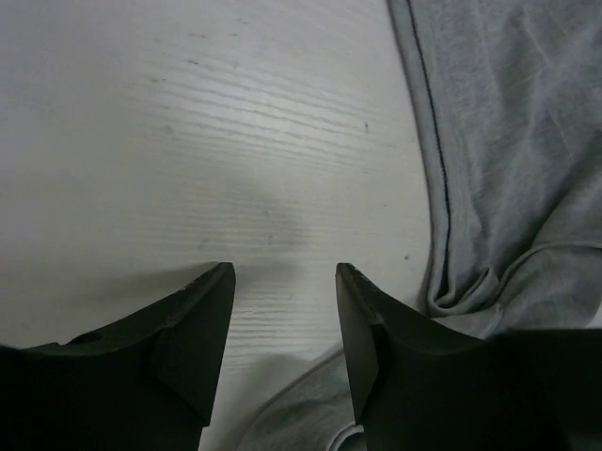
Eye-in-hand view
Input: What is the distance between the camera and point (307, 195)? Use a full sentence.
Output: The distance between the lens and point (307, 195) is 164 mm.
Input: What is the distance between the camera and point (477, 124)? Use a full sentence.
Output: The distance between the lens and point (477, 124) is 205 mm.
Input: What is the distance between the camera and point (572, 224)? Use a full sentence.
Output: The distance between the lens and point (572, 224) is 231 mm.
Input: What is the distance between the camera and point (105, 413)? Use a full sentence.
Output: The distance between the lens and point (105, 413) is 59 mm.
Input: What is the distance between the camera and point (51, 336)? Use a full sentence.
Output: The distance between the lens and point (51, 336) is 127 mm.
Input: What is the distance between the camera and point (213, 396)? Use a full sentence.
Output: The distance between the lens and point (213, 396) is 121 mm.
